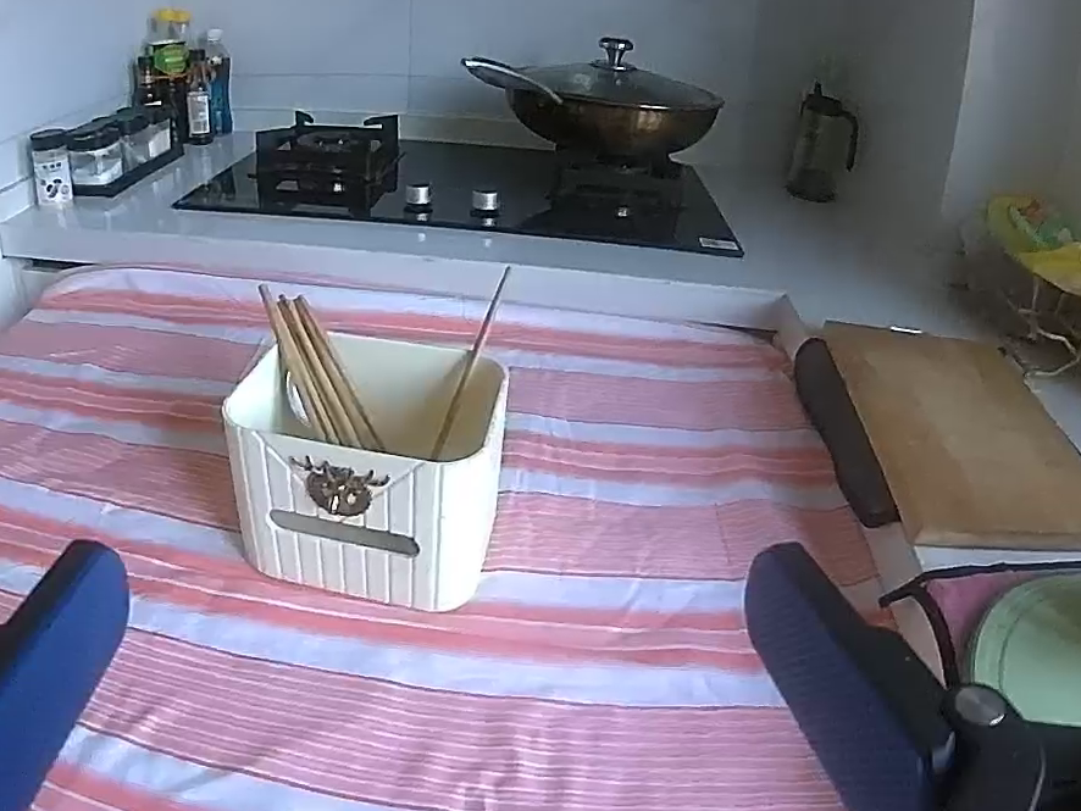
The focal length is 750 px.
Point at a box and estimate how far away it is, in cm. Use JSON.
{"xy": [388, 527], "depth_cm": 43.4}
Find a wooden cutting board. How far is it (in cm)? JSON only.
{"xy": [979, 467], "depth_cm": 46.1}
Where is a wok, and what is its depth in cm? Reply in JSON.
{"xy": [613, 109], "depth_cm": 92.4}
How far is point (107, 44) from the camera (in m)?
1.14
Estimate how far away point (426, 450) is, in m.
0.51
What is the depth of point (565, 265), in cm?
83.4
